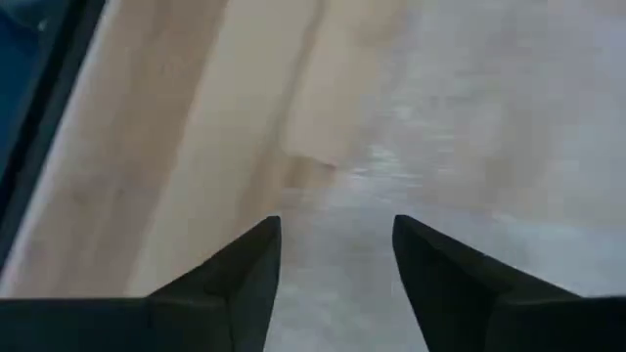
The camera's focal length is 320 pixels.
the spot at pixel (177, 154) z distance from camera (centimeters)	13.7
camera range to the spot at pixel (233, 136) (centimeters)	14.0
the spot at pixel (206, 115) distance to camera (centimeters)	13.9
